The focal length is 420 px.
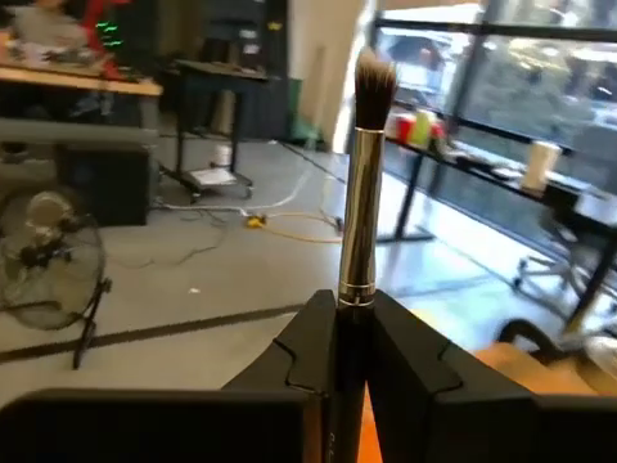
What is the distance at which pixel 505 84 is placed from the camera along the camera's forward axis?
3748mm

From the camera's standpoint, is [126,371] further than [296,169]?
No

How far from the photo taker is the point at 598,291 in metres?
2.02

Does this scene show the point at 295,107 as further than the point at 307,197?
Yes

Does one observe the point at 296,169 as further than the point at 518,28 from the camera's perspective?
Yes

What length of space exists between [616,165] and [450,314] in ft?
5.68

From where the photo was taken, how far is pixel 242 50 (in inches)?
116.54

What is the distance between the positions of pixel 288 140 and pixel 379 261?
9.458 ft

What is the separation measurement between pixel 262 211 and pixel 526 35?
2.73 m

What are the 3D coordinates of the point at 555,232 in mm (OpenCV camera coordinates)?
(1585, 5, 2654)

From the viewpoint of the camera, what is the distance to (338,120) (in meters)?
5.03

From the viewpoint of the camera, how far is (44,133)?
2343 mm

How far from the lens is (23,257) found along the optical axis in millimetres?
1540

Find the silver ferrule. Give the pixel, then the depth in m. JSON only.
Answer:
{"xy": [351, 299], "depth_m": 0.089}

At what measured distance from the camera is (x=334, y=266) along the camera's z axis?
260.9 centimetres

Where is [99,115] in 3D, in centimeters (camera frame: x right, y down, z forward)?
(-130.1, -72.4, 258.0)

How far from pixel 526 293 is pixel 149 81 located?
9.234 feet

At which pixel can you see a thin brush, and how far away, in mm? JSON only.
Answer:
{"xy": [356, 193], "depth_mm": 85}

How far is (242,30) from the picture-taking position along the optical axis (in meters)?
2.91
